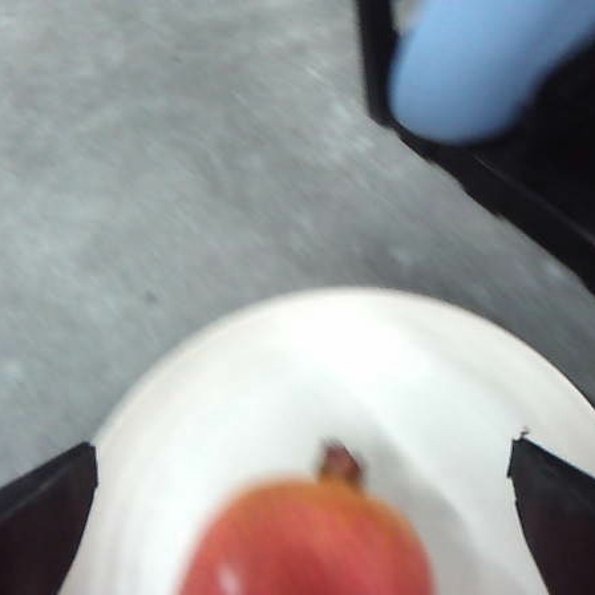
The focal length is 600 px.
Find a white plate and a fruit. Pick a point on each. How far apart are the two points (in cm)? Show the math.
White plate: pixel (429, 391), depth: about 24.3 cm
Fruit: pixel (306, 558), depth: about 15.3 cm
Offset in the image plane: about 5.9 cm
Depth offset = 24.3 - 15.3 = 9.0 cm
Distance = sqrt(offset in the image plane^2 + depth offset^2) = sqrt(5.9^2 + 9.0^2) = 10.8 cm
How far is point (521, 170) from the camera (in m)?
0.253
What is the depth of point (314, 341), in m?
0.254
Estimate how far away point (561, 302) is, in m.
0.251
